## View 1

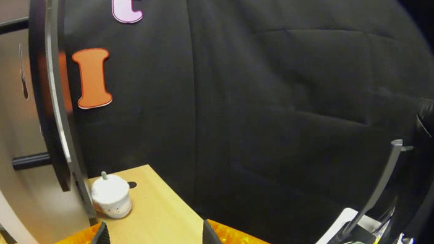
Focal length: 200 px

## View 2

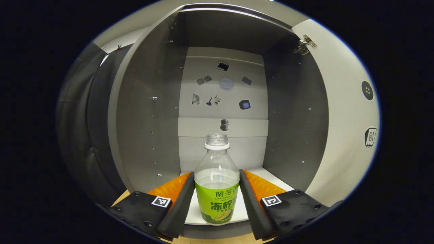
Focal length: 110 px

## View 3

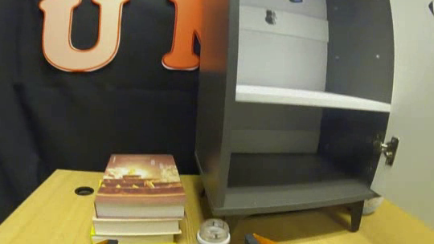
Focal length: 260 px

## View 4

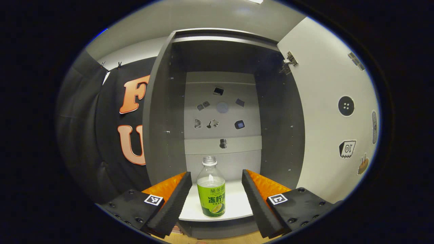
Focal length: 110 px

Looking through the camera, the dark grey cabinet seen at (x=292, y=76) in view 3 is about 0.72 m away.
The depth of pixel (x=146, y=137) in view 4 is 0.17 m.
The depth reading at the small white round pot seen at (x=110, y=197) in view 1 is 0.49 m.
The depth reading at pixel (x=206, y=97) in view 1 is 0.94 m.
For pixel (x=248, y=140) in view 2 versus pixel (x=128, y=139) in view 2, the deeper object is pixel (x=248, y=140) in view 2.
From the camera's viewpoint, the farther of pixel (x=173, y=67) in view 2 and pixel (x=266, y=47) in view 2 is pixel (x=266, y=47) in view 2.
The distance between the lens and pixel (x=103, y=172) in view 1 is 0.51 m.
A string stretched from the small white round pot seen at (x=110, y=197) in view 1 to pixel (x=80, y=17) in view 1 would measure 0.77 m.
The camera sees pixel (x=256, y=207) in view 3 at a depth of 0.42 m.
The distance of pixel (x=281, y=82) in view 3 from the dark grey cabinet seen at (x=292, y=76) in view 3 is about 0.04 m.
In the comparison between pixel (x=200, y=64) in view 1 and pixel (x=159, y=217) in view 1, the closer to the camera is pixel (x=159, y=217) in view 1.
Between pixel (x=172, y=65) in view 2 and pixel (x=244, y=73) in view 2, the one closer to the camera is pixel (x=172, y=65) in view 2.
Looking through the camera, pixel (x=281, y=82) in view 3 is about 0.71 m away.
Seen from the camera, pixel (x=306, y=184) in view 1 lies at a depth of 0.68 m.
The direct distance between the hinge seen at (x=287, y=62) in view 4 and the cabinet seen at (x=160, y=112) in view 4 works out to 0.40 m.
